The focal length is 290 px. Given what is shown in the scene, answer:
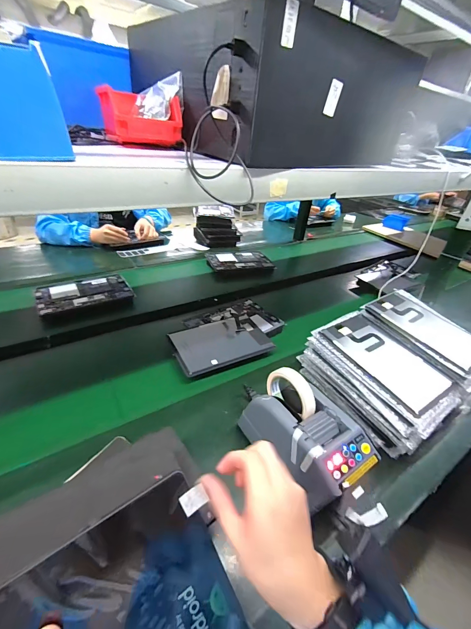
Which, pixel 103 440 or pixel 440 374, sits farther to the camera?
pixel 440 374

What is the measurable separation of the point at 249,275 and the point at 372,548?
98.5 cm

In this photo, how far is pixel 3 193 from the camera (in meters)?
0.28

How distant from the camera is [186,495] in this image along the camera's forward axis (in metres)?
0.29

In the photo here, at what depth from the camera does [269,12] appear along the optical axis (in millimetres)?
323

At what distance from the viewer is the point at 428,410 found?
0.54 m

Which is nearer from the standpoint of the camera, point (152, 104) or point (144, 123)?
point (144, 123)

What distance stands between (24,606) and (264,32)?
591 mm

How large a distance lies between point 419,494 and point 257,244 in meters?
1.15

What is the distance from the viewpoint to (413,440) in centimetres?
53.5

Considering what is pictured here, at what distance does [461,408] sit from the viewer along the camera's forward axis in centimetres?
72.8

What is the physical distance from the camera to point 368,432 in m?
0.60

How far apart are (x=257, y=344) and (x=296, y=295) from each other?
0.56 metres

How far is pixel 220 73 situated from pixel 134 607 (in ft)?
2.34

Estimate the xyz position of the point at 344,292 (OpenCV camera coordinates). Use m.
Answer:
(0.459, -0.092, 1.218)

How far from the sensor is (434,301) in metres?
1.11

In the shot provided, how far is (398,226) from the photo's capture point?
1.89 m

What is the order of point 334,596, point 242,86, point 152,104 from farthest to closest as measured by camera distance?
point 152,104 > point 242,86 > point 334,596

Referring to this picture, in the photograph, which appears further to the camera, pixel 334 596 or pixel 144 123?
pixel 144 123

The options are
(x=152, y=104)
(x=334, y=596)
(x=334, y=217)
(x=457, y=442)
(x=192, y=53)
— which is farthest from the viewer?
(x=334, y=217)

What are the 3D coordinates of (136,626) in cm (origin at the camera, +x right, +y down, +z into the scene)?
(-12.5, 39.3, 36.5)

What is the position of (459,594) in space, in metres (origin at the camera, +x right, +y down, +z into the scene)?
(0.745, 0.929, 0.961)

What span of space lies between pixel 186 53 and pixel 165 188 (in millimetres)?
258
